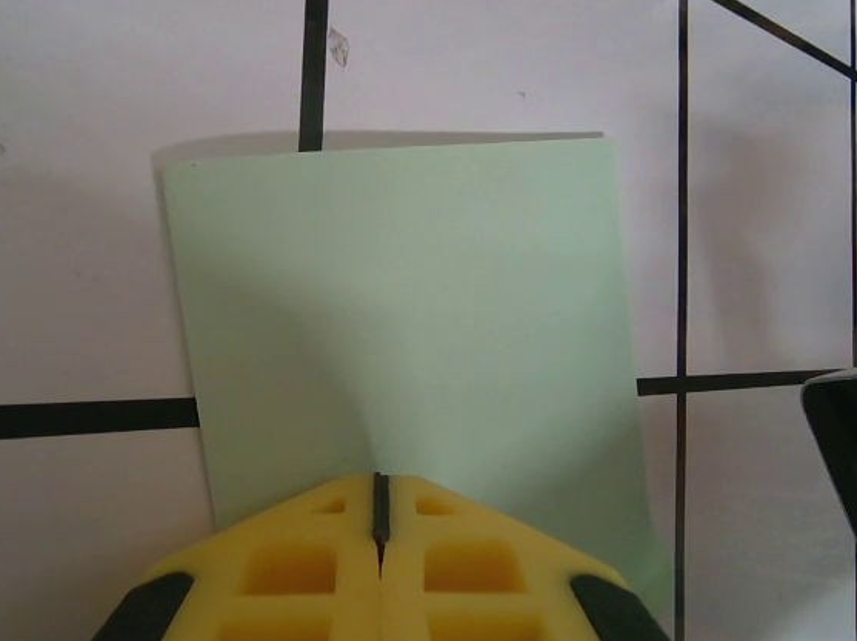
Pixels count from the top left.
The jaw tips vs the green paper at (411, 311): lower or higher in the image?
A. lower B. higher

A

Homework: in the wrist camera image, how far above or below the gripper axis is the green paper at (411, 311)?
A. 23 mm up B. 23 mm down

A

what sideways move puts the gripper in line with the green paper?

5 mm right

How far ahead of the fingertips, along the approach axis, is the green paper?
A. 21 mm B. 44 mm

A

